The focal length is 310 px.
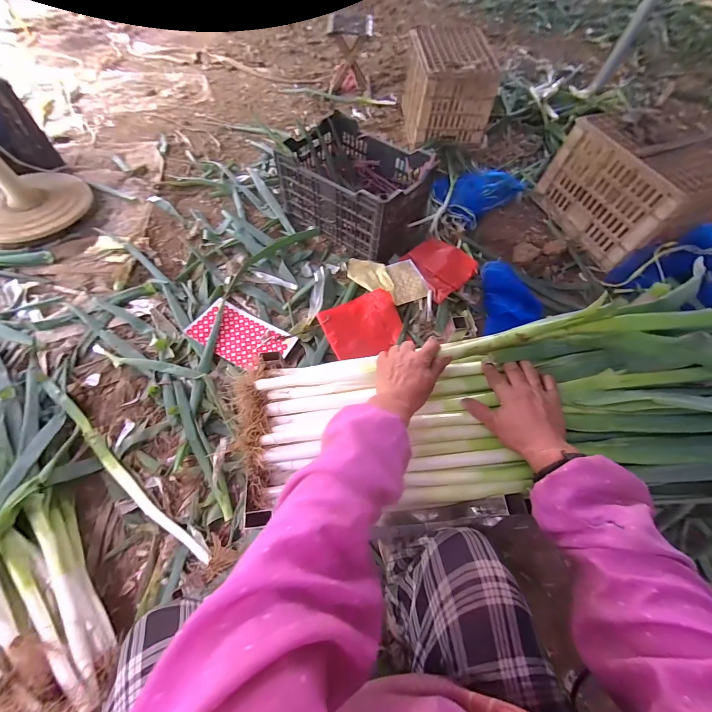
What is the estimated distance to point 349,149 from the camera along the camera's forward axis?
117.4 centimetres

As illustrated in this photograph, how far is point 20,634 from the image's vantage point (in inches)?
20.70

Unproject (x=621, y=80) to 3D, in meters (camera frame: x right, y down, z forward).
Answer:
(1.275, -1.323, 1.473)

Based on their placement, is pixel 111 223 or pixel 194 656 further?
pixel 111 223

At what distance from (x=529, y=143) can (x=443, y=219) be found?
0.733m

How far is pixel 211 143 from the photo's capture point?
142.5 centimetres

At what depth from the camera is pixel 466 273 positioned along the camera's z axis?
1.068m

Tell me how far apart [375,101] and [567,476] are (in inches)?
79.00

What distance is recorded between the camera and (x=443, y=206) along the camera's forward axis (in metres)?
1.261

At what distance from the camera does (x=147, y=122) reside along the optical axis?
1.501 meters

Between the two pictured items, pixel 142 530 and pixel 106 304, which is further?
pixel 106 304

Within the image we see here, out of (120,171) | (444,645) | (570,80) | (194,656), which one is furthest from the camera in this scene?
(570,80)

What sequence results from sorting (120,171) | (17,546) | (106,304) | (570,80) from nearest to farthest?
(17,546) → (106,304) → (120,171) → (570,80)

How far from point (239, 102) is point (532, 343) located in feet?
6.513

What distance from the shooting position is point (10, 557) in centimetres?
59.0

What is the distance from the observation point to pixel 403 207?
99.0 centimetres

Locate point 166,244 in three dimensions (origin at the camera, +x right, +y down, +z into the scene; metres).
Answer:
(-0.688, -0.407, 1.117)

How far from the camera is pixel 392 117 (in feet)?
5.194

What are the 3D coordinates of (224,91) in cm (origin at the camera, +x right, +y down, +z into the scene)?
(-71.7, -144.7, 167.4)

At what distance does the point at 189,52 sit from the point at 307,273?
6.162ft

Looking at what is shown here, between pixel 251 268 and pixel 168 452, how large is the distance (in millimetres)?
632

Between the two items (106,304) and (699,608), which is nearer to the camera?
(699,608)

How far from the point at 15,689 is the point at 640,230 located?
1.824m
